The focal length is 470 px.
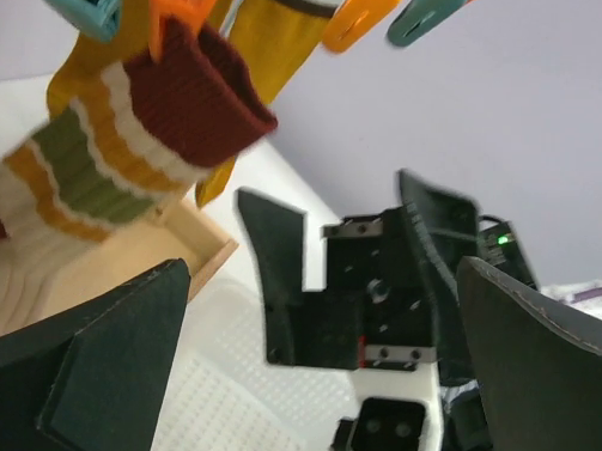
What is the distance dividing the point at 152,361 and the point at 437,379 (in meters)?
0.191

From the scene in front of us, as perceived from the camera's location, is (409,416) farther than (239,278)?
No

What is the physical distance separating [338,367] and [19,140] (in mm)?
520

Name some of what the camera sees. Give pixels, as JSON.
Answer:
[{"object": "striped sock", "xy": [109, 151]}]

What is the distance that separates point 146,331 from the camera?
0.117m

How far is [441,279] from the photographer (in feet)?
0.756

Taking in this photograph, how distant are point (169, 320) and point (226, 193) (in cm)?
63.5

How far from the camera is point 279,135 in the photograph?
38.20 inches

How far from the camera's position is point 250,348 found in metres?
0.612

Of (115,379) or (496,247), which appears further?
(496,247)

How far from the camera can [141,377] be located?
0.115m

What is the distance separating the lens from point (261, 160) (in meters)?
0.870

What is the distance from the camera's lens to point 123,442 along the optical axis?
0.106 metres

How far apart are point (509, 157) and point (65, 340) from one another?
2.608 ft

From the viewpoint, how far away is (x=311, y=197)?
0.896 meters

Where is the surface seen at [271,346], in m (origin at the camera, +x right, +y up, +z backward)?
(-0.019, -0.076, -0.300)

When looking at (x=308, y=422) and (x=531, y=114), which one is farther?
(x=531, y=114)

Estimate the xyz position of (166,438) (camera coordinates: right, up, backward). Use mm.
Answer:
(-137, -218, -487)
